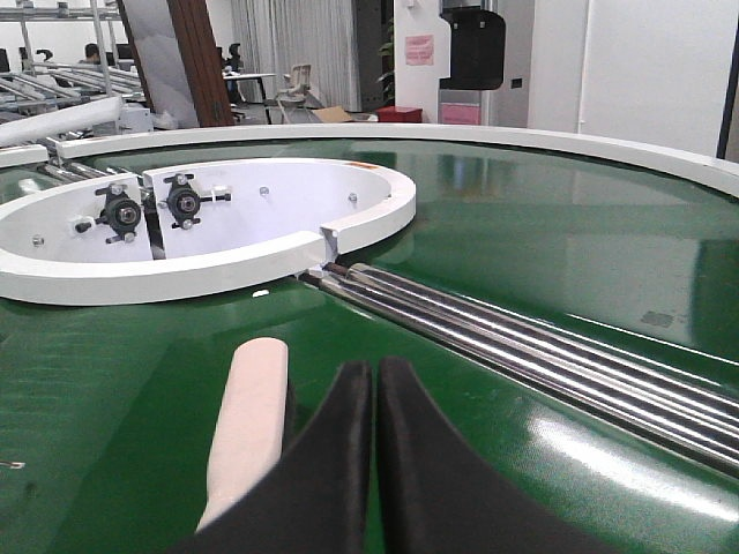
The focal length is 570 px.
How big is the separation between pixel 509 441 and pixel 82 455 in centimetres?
28.3

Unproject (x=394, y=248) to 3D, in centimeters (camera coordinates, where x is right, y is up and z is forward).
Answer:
(3.1, 1.1, 75.0)

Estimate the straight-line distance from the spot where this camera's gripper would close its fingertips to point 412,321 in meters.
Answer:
0.430

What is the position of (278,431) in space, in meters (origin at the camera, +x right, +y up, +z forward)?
(-0.050, -0.094, 0.307)

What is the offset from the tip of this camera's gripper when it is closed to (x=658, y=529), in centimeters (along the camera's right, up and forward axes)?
(15.3, -11.5, 18.3)

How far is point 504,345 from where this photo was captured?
0.495 metres

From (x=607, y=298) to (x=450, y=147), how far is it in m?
0.919

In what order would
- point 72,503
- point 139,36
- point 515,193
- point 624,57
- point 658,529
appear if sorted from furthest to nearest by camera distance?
point 624,57 → point 139,36 → point 515,193 → point 72,503 → point 658,529

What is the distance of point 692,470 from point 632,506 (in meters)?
0.054

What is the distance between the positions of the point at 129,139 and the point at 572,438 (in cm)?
143.8

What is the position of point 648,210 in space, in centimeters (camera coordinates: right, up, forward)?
(41.8, 7.0, 86.0)

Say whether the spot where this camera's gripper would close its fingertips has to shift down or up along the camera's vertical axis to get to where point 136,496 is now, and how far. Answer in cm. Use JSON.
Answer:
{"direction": "down", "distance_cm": 11.4}

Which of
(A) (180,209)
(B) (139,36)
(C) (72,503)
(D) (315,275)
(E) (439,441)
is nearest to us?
(E) (439,441)

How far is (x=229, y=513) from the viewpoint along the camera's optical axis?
0.213ft

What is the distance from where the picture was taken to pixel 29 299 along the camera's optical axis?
597mm

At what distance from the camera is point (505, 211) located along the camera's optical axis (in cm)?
89.0

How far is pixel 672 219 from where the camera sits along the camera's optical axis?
814 mm

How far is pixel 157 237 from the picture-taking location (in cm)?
107.3

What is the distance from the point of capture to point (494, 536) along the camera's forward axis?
0.059 meters

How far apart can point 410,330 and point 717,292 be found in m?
0.322

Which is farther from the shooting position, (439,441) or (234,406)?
(234,406)

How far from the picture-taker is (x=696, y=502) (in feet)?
1.045

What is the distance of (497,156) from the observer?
1.297 meters

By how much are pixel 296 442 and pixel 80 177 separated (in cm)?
131.2

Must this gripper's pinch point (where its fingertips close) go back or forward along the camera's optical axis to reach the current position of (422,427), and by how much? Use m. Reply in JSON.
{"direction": "back", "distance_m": 0.033}

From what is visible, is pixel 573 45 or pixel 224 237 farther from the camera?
pixel 573 45
